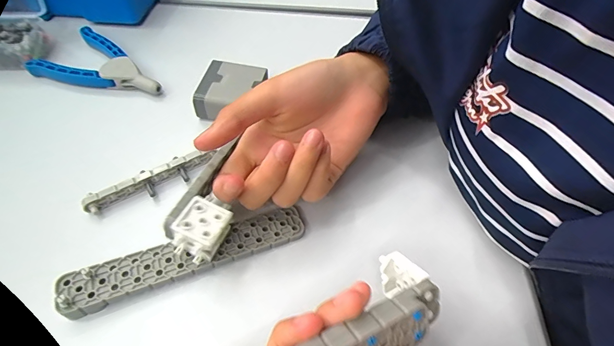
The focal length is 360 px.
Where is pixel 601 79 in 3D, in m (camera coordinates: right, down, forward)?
(0.114, -0.036, 0.140)

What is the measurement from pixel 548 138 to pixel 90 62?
15.37 inches

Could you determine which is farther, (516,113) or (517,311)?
(517,311)

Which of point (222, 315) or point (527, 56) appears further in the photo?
point (222, 315)

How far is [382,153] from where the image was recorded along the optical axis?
0.952 ft

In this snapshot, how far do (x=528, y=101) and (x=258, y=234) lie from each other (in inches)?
6.69

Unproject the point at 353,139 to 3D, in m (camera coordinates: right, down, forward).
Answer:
(0.032, -0.023, 0.249)

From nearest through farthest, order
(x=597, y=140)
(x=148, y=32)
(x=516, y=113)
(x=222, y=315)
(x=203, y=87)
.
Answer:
(x=597, y=140) → (x=516, y=113) → (x=222, y=315) → (x=203, y=87) → (x=148, y=32)

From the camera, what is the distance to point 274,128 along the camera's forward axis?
9.73 inches

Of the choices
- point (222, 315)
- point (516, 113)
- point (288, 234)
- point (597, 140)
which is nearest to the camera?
point (597, 140)

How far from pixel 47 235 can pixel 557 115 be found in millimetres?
556

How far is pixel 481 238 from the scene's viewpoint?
24.8 centimetres

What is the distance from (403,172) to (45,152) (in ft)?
1.249

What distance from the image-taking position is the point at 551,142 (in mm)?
160

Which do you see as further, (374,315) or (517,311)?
(517,311)

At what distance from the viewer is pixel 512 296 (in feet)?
0.738

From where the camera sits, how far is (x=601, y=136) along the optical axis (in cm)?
14.4

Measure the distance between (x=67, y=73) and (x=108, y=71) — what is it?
39mm

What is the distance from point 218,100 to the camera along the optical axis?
30.1 cm

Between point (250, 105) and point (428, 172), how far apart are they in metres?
0.148

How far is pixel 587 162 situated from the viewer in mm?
150

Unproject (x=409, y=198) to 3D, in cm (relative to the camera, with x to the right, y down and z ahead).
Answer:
(7.6, 1.9, 26.7)

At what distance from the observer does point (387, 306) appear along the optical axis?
169 millimetres
